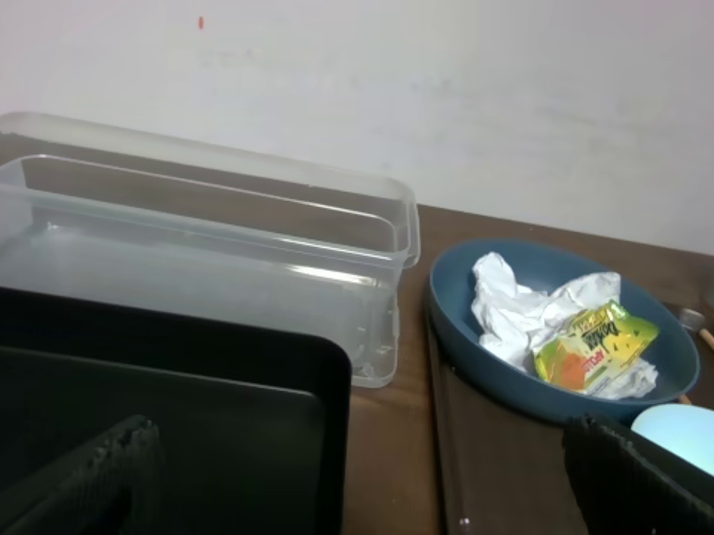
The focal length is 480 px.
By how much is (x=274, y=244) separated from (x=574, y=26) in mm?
435

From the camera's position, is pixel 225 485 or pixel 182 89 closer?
pixel 225 485

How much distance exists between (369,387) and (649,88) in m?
0.475

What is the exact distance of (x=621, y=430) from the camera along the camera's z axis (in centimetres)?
8.0

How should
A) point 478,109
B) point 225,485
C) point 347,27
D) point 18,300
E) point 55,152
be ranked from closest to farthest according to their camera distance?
point 225,485
point 18,300
point 55,152
point 347,27
point 478,109

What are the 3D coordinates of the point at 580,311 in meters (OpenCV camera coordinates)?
(0.187, 0.037, 0.400)

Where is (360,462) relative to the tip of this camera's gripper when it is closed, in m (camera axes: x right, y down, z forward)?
(0.002, 0.080, 0.187)

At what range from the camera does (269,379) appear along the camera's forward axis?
31.4 centimetres

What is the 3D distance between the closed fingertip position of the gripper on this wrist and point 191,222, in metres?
0.218

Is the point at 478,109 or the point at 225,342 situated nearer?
the point at 225,342

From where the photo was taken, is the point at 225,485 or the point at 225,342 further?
the point at 225,342

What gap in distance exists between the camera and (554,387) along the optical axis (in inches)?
11.75

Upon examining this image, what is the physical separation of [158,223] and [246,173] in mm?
138

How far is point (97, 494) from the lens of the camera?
7.6cm

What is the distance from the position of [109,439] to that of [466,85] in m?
0.545

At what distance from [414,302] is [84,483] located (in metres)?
0.369

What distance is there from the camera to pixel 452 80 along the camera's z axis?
1.780 ft

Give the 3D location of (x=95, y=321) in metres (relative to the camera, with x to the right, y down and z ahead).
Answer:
(-0.162, 0.034, 0.300)

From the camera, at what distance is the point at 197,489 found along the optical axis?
0.815 ft

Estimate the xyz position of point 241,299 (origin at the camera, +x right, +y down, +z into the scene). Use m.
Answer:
(-0.074, 0.021, 0.313)

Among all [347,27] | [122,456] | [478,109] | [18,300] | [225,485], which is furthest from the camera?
[478,109]

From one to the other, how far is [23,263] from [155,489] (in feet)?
0.941

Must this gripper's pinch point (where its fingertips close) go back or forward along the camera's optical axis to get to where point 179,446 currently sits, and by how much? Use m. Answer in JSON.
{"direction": "forward", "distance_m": 0.173}

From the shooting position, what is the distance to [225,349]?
30.6cm

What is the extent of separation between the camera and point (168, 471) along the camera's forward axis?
25.4 cm

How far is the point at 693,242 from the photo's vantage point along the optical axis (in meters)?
0.631

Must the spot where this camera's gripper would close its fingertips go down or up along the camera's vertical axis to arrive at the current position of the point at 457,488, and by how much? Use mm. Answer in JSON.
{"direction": "down", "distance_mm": 93}
